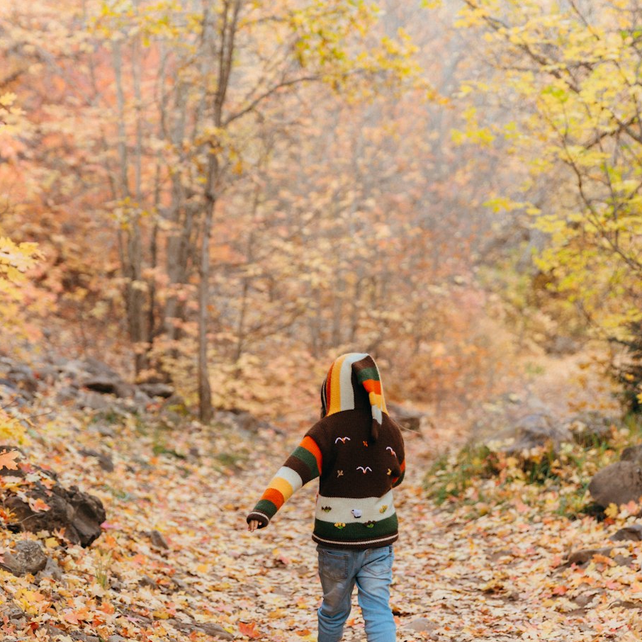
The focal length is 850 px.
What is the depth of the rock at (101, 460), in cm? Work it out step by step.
Endpoints: (81, 448), (113, 471)
Physical span ≈ 41.4 cm
Span in pixels = √((113 - 81)² + (471 - 448)²) = 39 px
Depth = focal length · physical span / span in pixels = 850 · 41.4 / 39 = 902.3 cm
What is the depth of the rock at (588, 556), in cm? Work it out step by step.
Endpoints: (564, 562), (612, 547)
Physical span ≈ 40.8 cm
Span in pixels = √((612 - 564)² + (562 - 547)²) = 50 px
Depth = focal length · physical span / span in pixels = 850 · 40.8 / 50 = 693.6 cm
